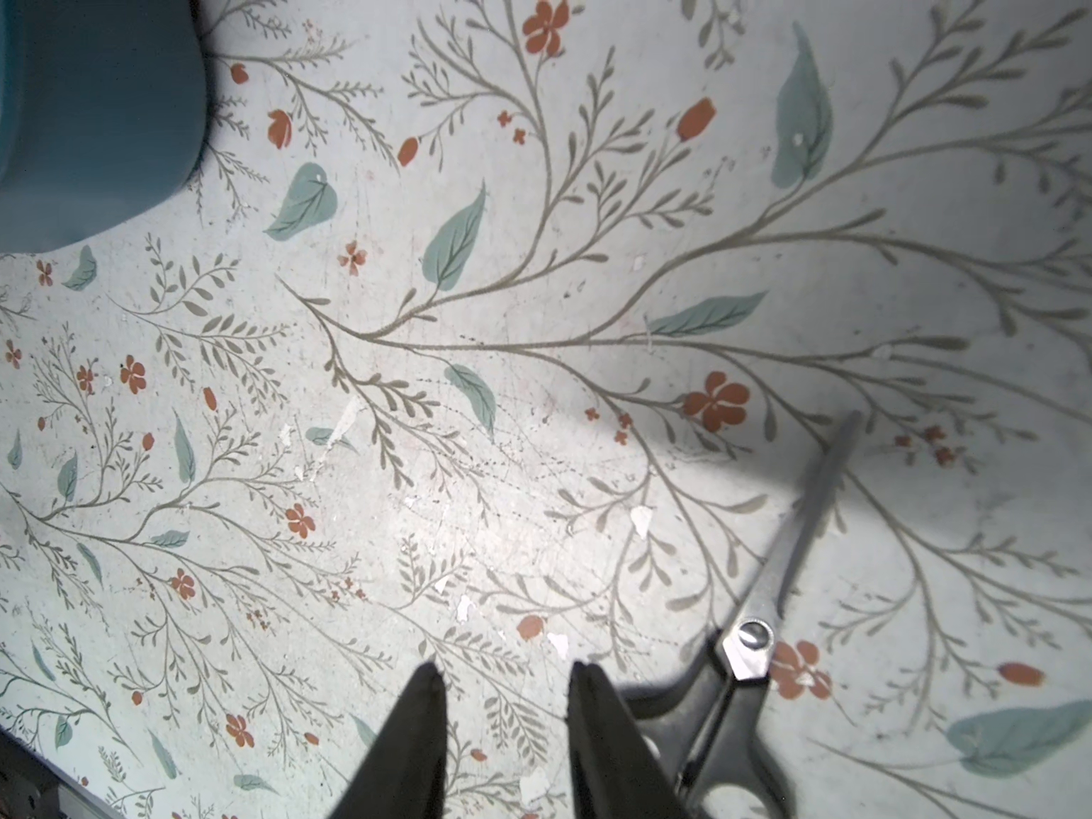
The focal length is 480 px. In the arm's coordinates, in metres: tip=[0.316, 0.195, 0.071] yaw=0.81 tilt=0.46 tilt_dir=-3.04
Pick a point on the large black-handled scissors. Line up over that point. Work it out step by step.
Large black-handled scissors: at (668, 748)
Spot straight below the gripper: (585, 552)
Error right in the picture ≈ 0.030 m
Error up in the picture ≈ -0.053 m
Picture right, in the arm's axes = (cos(yaw), sin(yaw)) = (cos(0.81), sin(0.81)) = (0.689, 0.724)
Picture up, in the arm's axes = (-sin(yaw), cos(yaw)) = (-0.724, 0.689)
Move = error right × picture right + error up × picture up = 0.030 × (0.689, 0.724) + (-0.053) × (-0.724, 0.689) = (0.059, -0.015) m
Goal = tip + move = (0.316, 0.195) + (0.059, -0.015) = (0.375, 0.180) m
Distance to move = √(0.059² + (-0.015)²) = 0.061 m
Lined up already (within 0.02 m)? 0.061 ≥ 0.02, so no
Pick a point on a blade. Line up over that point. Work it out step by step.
Blade: at (743, 647)
Spot straight below the gripper: (585, 552)
Error right in the picture ≈ 0.048 m
Error up in the picture ≈ -0.017 m
Picture right, in the arm's axes = (cos(yaw), sin(yaw)) = (cos(0.81), sin(0.81)) = (0.689, 0.724)
Picture up, in the arm's axes = (-sin(yaw), cos(yaw)) = (-0.724, 0.689)
Move = error right × picture right + error up × picture up = 0.048 × (0.689, 0.724) + (-0.017) × (-0.724, 0.689) = (0.045, 0.023) m
Goal = tip + move = (0.316, 0.195) + (0.045, 0.023) = (0.361, 0.218) m
Distance to move = √(0.045² + 0.023²) = 0.051 m
Lined up already (within 0.02 m)? 0.051 ≥ 0.02, so no
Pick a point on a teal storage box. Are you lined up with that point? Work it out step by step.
Teal storage box: at (82, 131)
Spot straight below the gripper: (585, 552)
Error right in the picture ≈ -0.141 m
Error up in the picture ≈ 0.118 m
Picture right, in the arm's axes = (cos(yaw), sin(yaw)) = (cos(0.81), sin(0.81)) = (0.689, 0.724)
Picture up, in the arm's axes = (-sin(yaw), cos(yaw)) = (-0.724, 0.689)
Move = error right × picture right + error up × picture up = -0.141 × (0.689, 0.724) + 0.118 × (-0.724, 0.689) = (-0.183, -0.021) m
Goal = tip + move = (0.316, 0.195) + (-0.183, -0.021) = (0.133, 0.174) m
Distance to move = √((-0.183)² + (-0.021)²) = 0.184 m
Lined up (within 0.02 m)? 0.184 ≥ 0.02, so no
